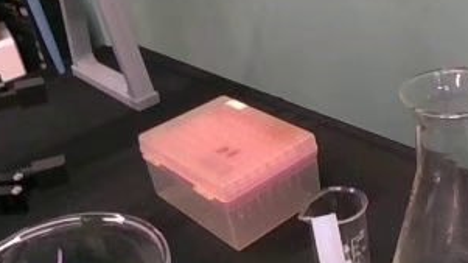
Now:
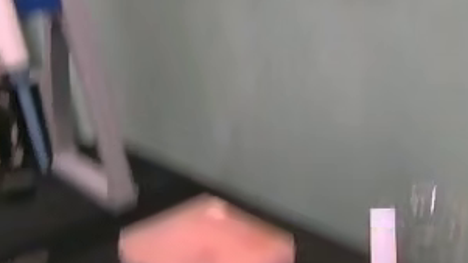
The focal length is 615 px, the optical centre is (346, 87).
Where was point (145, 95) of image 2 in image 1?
[163, 0]
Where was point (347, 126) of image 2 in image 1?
[369, 19]
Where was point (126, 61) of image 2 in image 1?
out of view
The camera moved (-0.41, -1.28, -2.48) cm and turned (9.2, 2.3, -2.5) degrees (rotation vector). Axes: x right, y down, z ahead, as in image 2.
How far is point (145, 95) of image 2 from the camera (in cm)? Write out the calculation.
In image 1: (163, 0)
Lens distortion: small
Corrected for the turn = (163, 0) rotated by (-9.2, -2.3, 2.5) degrees = (140, 90)
Disparity in x = 140 - 145 = -5 px, too small to triangulate
Depth ≈ 134.0 cm
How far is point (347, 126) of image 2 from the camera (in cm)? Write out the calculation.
In image 1: (369, 19)
Lens distortion: small
Corrected for the turn = (369, 19) rotated by (-9.2, -2.3, 2.5) degrees = (345, 119)
Disparity in y = 119 - 126 = -7 px, too small to triangulate
Depth ≈ 91.3 cm
